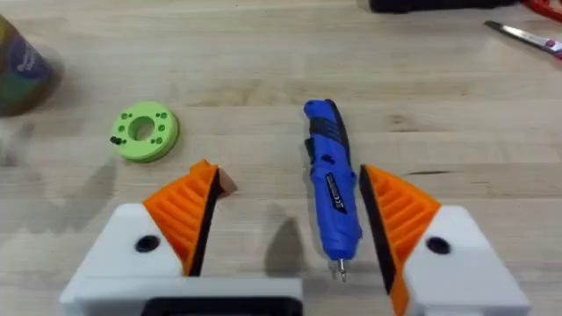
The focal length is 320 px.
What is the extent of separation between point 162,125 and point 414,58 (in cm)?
37.7

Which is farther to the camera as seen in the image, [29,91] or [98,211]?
[29,91]

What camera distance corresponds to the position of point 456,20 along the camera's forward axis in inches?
19.46

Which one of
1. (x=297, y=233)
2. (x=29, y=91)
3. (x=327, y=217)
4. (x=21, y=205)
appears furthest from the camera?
(x=29, y=91)

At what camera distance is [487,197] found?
1.306ft

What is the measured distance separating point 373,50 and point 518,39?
0.211m

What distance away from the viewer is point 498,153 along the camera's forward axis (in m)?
0.417

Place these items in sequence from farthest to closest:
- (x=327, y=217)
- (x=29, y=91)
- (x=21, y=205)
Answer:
(x=29, y=91), (x=21, y=205), (x=327, y=217)

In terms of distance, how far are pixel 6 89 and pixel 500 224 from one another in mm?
668

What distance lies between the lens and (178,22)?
532 millimetres

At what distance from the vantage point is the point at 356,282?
0.375 meters

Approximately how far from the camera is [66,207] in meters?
0.431

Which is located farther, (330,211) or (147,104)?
(147,104)

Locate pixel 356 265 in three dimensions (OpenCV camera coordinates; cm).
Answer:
(8.4, 13.3, 38.1)

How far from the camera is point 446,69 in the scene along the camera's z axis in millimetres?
465

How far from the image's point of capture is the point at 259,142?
446 mm

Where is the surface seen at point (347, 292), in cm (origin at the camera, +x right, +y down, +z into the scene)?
(7.2, 16.2, 37.1)

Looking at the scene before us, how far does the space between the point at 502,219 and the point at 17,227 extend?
2.038 feet

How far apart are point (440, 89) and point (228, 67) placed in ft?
1.023

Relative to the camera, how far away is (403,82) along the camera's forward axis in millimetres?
463

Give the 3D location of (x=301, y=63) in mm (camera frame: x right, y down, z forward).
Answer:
(25, -136, 487)

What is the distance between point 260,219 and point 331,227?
0.097 meters
